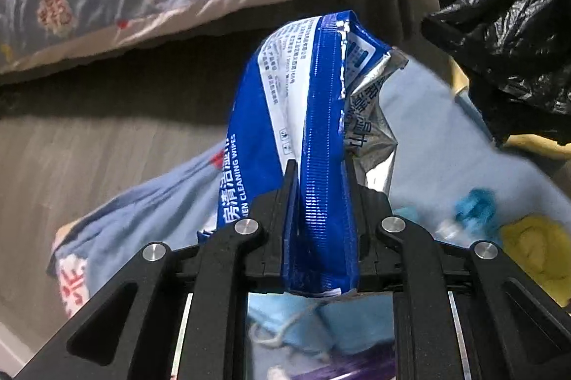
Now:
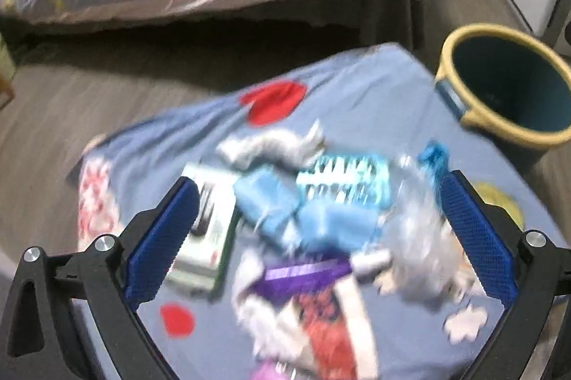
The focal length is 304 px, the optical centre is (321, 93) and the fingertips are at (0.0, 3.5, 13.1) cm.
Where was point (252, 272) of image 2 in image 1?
out of view
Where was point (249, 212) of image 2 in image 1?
[264, 322]
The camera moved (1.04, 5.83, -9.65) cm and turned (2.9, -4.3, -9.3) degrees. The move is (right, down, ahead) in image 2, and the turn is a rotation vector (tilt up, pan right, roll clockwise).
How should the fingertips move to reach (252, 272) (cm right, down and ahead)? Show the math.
Same point in image 1: out of view, so can't triangulate
Depth by eye ≈ 21.9 cm
Right of the camera ≈ -5.8 cm
Down from the camera ≈ 15.1 cm
Offset = (right, down, depth) − fingertips = (-5.8, 15.1, 21.9) − (0.0, 3.5, 13.1) = (-5.8, 11.6, 8.8) cm
Would closing now pinch that exact spot? no
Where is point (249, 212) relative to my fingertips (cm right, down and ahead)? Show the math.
Same point in image 1: (264, 322)
Lens distortion: too large to triangulate
Depth by eye ≈ 26.9 cm
Right of the camera ≈ -6.8 cm
Down from the camera ≈ 11.4 cm
Offset = (right, down, depth) − fingertips = (-6.8, 11.4, 26.9) − (0.0, 3.5, 13.1) = (-6.8, 7.9, 13.8) cm
Would closing now pinch that exact spot? no
